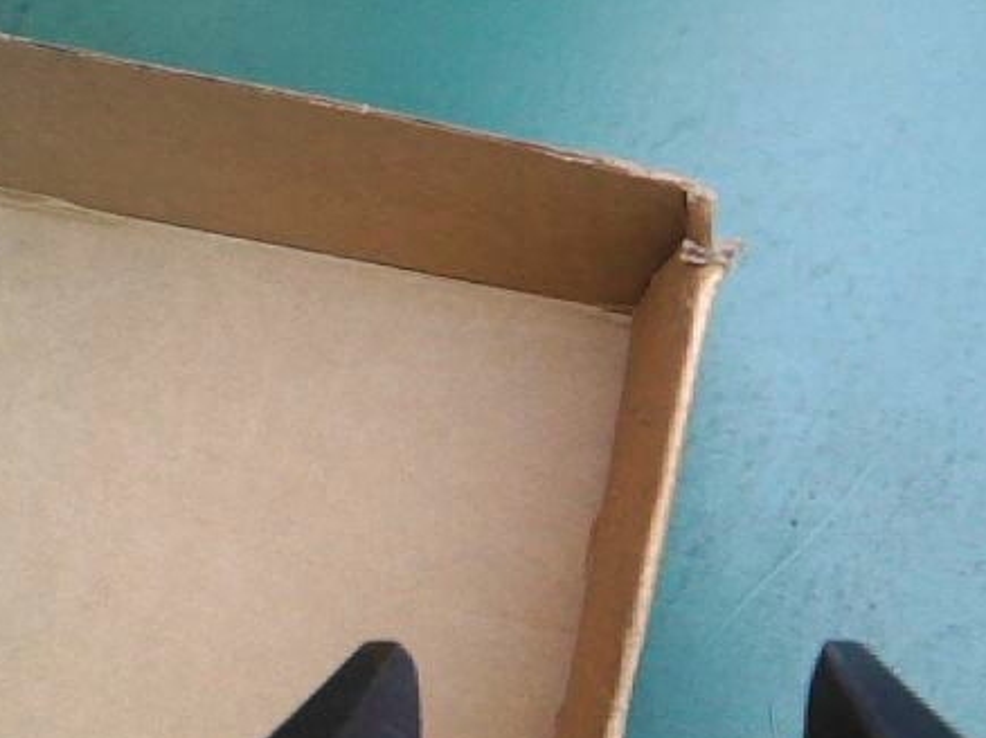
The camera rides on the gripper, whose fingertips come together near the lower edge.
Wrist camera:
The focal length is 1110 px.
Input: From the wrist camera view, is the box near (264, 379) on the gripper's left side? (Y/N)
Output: Y
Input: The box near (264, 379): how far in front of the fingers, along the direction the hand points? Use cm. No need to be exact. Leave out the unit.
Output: 19
